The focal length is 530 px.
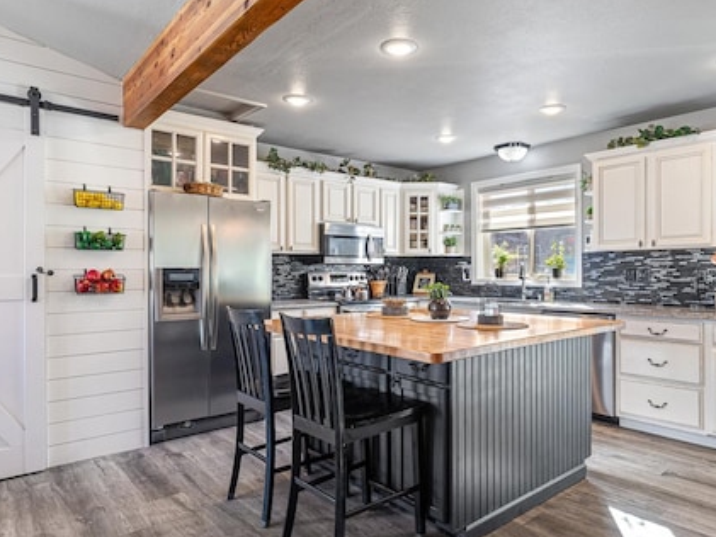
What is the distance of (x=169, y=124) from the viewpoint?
395 cm

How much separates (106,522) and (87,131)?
2359 mm

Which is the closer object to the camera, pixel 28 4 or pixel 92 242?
pixel 28 4

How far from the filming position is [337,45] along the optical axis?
3.01m

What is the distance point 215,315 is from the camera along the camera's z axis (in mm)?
3945

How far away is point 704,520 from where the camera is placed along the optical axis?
2.41 meters

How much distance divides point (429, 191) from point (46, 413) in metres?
4.23

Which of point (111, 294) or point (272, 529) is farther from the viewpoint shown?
point (111, 294)

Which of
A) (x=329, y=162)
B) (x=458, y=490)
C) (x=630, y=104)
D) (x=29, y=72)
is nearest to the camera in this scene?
(x=458, y=490)

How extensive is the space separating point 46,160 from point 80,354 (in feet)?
4.03

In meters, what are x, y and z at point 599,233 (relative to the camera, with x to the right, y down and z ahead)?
(2.09, -0.30, 4.45)

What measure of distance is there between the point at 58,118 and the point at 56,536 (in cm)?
240

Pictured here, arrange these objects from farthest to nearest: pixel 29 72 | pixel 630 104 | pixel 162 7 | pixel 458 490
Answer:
1. pixel 630 104
2. pixel 29 72
3. pixel 162 7
4. pixel 458 490

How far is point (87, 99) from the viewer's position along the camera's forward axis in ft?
11.5

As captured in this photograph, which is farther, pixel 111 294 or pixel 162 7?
pixel 111 294

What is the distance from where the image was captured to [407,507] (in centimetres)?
251

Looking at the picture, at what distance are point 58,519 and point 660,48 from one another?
160 inches

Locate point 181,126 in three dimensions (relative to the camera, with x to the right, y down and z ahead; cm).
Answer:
(-130, -105, 401)

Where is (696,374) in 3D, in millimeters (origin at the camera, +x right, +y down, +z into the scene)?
(2321, 729, 3468)

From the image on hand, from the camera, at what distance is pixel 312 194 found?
17.3ft

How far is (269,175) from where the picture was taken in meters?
4.95

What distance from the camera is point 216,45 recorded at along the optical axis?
232 cm

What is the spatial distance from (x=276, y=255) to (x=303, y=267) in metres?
0.32
